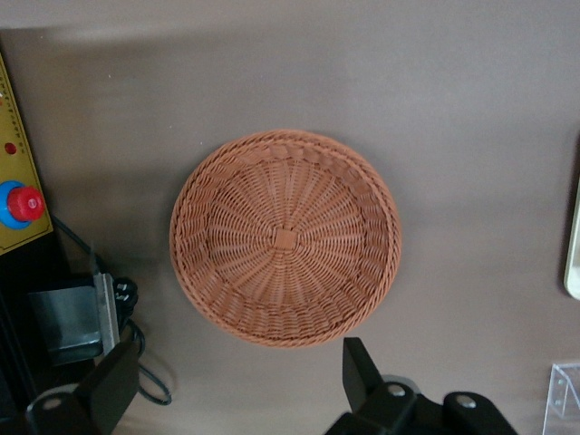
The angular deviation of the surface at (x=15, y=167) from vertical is 3 degrees.
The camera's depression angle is 74 degrees.
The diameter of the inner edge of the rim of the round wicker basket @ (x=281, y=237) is 274 mm.
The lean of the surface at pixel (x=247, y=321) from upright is 34 degrees.
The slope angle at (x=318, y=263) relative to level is 1 degree.
